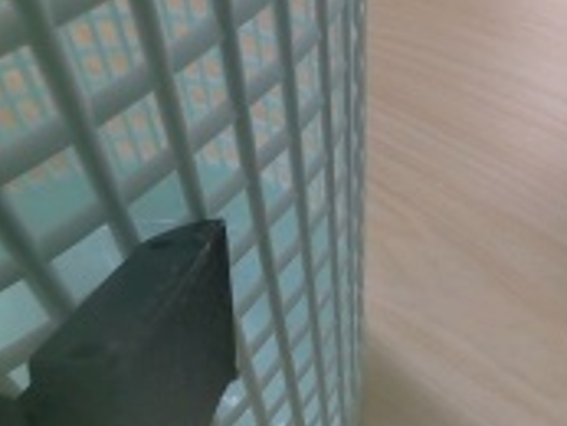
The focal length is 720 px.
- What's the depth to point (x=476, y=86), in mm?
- 354 millimetres
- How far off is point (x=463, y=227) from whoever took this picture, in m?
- 0.287 metres
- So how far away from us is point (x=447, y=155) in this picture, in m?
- 0.321 metres
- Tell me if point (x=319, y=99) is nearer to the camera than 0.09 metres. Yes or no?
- no
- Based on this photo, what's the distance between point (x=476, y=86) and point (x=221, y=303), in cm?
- 29.0 centimetres
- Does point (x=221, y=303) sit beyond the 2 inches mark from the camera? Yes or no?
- yes
